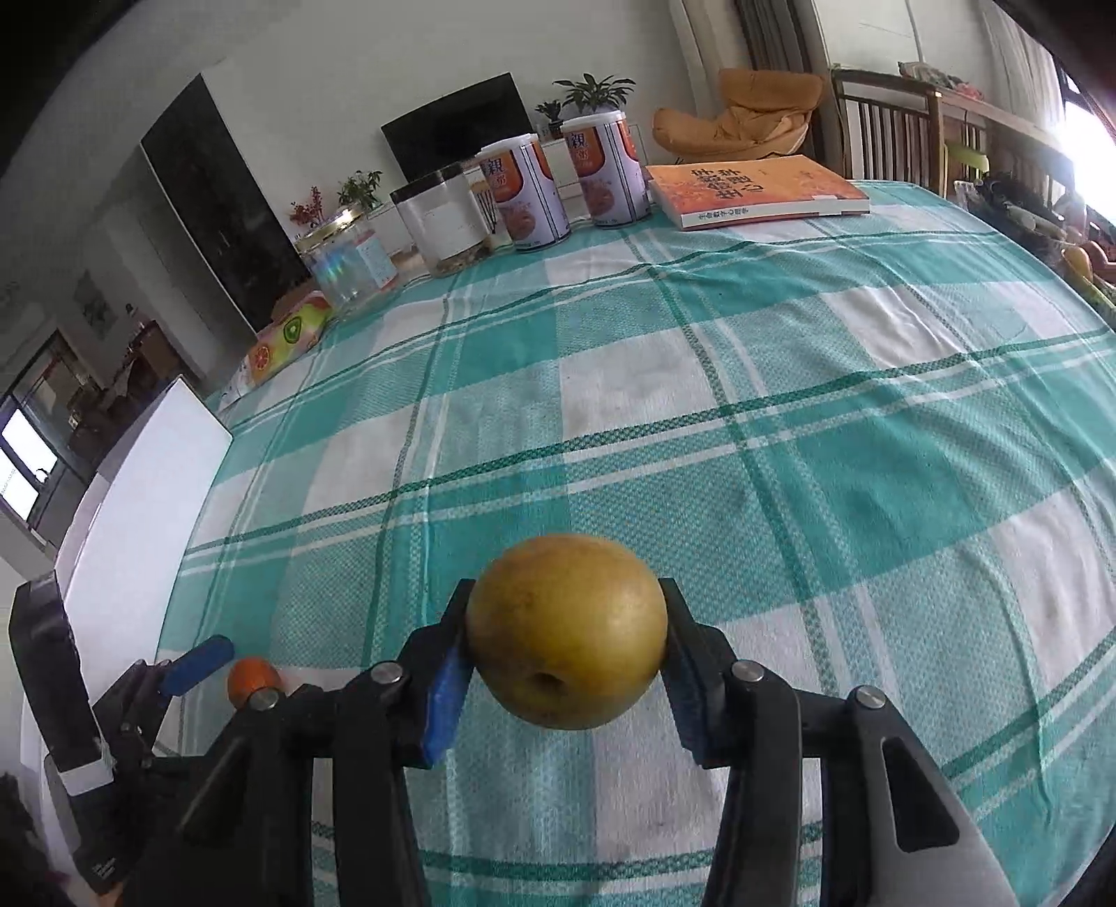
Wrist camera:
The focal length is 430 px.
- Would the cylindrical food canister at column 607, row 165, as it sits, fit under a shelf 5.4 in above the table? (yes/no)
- Yes
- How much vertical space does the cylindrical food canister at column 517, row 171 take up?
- Approx. 4.3 in
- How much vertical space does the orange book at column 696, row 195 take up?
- Approx. 1.3 in
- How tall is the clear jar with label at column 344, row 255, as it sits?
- Approx. 4.3 in
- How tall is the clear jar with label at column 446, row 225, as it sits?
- Approx. 4.0 in
